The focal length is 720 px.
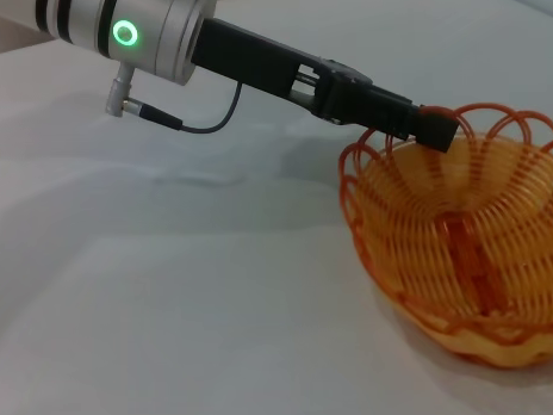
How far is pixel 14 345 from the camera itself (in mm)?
366

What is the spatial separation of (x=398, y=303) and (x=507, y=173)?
0.141m

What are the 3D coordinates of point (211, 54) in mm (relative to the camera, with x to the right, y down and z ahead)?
(-32, -75, 357)

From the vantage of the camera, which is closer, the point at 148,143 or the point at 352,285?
the point at 352,285

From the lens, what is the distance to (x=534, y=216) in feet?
1.253

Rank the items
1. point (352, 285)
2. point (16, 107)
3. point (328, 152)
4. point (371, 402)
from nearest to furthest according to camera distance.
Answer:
point (371, 402)
point (352, 285)
point (328, 152)
point (16, 107)

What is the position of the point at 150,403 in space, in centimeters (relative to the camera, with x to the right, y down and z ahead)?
(-5.6, 8.8, 32.3)

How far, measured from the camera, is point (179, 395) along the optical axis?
0.325 m

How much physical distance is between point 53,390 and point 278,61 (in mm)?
190

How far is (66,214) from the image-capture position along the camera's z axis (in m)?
0.460

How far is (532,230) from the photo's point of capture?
0.376 metres

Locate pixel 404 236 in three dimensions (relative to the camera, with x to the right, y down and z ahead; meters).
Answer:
(0.069, 0.016, 0.389)

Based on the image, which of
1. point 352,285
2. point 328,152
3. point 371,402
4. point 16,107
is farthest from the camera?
point 16,107

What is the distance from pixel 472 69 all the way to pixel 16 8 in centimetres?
34.7

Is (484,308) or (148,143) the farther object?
(148,143)

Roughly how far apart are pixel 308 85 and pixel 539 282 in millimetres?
149

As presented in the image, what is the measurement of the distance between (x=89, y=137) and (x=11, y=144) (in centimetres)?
6.0

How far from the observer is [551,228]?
37.0 centimetres

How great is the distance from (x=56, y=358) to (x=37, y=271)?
76 mm

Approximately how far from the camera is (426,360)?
0.324 metres

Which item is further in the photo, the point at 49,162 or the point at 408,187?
the point at 49,162

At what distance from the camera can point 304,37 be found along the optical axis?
0.653 metres

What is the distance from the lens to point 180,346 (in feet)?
1.148
